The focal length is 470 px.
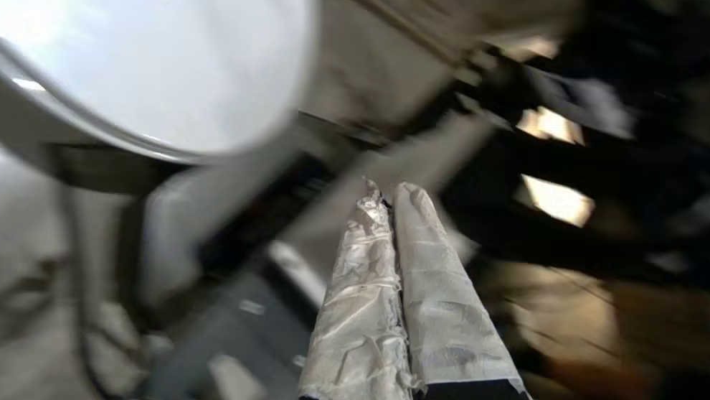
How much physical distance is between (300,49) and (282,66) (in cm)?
3.7

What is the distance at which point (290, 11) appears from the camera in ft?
1.81

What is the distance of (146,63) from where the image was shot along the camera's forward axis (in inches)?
17.61

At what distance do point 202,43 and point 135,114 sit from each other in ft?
0.34

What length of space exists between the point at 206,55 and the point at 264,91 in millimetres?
74

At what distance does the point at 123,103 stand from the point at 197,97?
7.4 cm

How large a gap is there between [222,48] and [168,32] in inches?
2.29

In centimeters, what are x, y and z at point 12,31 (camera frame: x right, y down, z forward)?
(-28.0, -13.7, 37.8)

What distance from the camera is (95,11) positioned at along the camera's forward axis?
0.42 meters

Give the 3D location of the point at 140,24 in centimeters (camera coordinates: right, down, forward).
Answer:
(-20.3, -16.6, 44.2)

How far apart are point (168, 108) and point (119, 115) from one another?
48 mm

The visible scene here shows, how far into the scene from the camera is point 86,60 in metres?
0.41

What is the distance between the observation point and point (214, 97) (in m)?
0.49

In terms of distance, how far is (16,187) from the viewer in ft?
2.42

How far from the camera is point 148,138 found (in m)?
0.46

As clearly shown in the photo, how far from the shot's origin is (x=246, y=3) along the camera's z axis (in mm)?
513

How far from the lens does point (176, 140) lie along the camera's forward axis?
0.47 meters

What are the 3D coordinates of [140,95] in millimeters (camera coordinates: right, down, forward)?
(-206, -99, 445)
